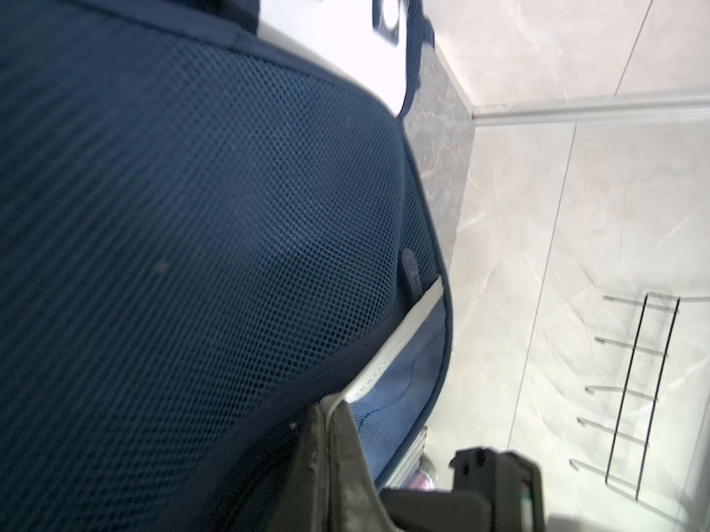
**Question:** In this picture, how far from the camera is the point at (600, 159)?
(A) 63.2 centimeters
(B) 35.8 centimeters
(C) 111.8 centimeters
**Answer:** A

**Question:** If you measured straight from the point at (667, 475) to the point at (397, 516) with a ruler, what would you get?
(A) 74.1 centimeters
(B) 153.6 centimeters
**Answer:** A

**Question:** Which is nearer to the camera, would you say: the point at (456, 437) or the point at (667, 475)?
(A) the point at (667, 475)
(B) the point at (456, 437)
**Answer:** A

**Question:** If I'm looking through this camera, how far away is the point at (362, 421)?
(A) 11.8 centimeters
(B) 24.3 centimeters
(C) 5.7 centimeters
(D) 49.9 centimeters
**Answer:** A

**Question:** farther from camera: the point at (521, 153) than the point at (379, 140)?
(A) Yes
(B) No
**Answer:** A

**Question:** Say the depth of the point at (397, 516).
(A) 10.1 centimeters
(B) 14.7 centimeters
**Answer:** B

**Question:** Measure the straight-line distance from the point at (362, 421) to the point at (600, 159).
(A) 39.9 centimeters
(B) 74.9 centimeters
**Answer:** B

